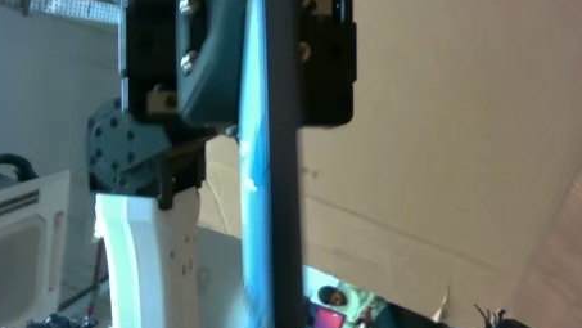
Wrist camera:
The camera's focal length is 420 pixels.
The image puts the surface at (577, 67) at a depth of 0.726 m.
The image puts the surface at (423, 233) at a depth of 0.824 m.
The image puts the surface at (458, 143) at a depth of 0.785 m.
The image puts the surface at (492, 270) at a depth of 0.802 m.
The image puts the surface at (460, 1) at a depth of 0.755 m.
